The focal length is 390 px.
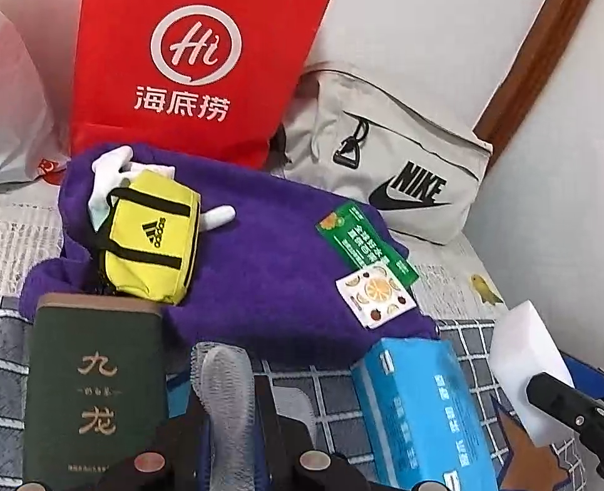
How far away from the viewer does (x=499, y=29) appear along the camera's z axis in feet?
1.84

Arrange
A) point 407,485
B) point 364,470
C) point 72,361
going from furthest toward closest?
point 364,470 → point 407,485 → point 72,361

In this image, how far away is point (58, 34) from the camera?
0.33m

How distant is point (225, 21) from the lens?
311 millimetres

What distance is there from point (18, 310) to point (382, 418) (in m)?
0.29

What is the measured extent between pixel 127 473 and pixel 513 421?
0.47 metres

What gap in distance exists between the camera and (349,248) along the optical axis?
43.2 cm

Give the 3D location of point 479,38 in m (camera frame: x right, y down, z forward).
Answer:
(0.332, -0.372, 0.567)

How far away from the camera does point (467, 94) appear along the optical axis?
25.84 inches

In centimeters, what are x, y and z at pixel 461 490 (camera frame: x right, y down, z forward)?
(12.7, 17.1, 22.3)

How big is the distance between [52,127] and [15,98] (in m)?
0.09

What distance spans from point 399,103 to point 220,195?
25.8 centimetres

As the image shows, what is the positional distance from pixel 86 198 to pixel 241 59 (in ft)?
0.65

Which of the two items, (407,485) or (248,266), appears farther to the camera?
(248,266)

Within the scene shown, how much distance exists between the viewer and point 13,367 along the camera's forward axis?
19.0 cm

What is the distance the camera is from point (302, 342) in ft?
0.96

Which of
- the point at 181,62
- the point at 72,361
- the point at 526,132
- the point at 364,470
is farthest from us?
the point at 526,132

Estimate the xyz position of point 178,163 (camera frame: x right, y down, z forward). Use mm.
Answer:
(-127, -89, 386)

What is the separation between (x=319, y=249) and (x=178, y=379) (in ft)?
0.73

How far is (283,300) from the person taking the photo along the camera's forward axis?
34.6cm

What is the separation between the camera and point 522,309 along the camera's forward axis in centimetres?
20.9

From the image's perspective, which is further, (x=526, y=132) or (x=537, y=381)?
(x=526, y=132)

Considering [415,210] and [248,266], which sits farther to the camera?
[415,210]
